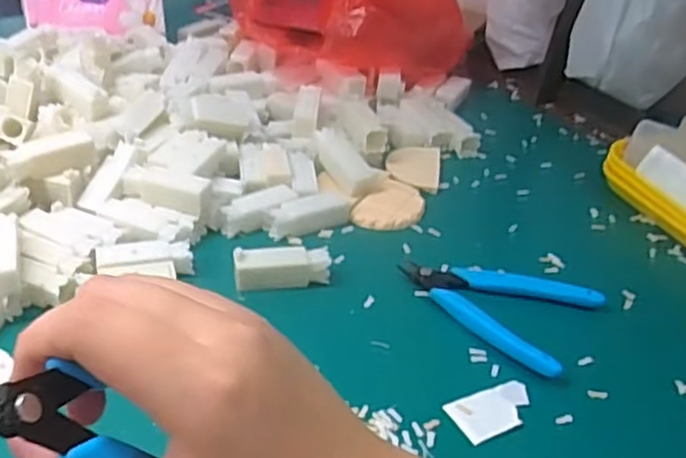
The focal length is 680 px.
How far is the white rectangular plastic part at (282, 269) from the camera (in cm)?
44.2
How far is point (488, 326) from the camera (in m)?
0.42
